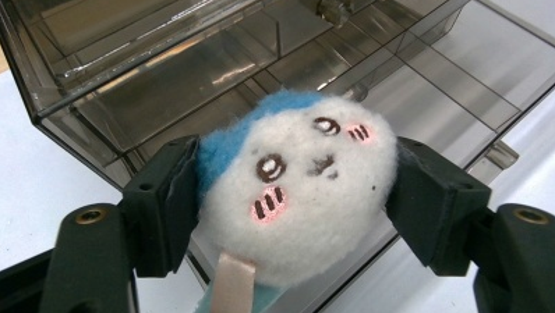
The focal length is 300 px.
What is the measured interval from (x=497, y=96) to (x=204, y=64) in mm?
192

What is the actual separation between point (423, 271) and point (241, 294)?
113mm

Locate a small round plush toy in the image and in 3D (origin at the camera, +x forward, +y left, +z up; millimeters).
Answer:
[304, 189], at (80, -7, -9)

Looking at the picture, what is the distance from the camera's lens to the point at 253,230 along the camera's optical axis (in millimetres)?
77

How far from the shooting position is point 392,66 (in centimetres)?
20.5

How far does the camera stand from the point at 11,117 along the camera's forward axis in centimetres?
21.1

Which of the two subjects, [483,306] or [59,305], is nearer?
[59,305]

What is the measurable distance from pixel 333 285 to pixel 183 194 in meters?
0.100

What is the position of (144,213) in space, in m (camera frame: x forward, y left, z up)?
(0.069, 0.031, -0.013)

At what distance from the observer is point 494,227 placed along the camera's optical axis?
6.7 cm

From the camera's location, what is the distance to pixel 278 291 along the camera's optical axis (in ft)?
0.268

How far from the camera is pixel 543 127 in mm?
184

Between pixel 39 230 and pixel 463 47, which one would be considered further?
pixel 463 47

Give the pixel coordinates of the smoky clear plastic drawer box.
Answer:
[186,77]

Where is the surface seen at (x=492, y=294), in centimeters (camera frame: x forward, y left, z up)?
(6.5, -4.5, -2.9)

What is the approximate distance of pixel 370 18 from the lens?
23.3 cm

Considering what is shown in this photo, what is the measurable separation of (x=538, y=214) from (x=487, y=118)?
0.480 ft

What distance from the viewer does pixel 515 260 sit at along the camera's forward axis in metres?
0.057

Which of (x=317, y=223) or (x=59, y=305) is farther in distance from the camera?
(x=317, y=223)
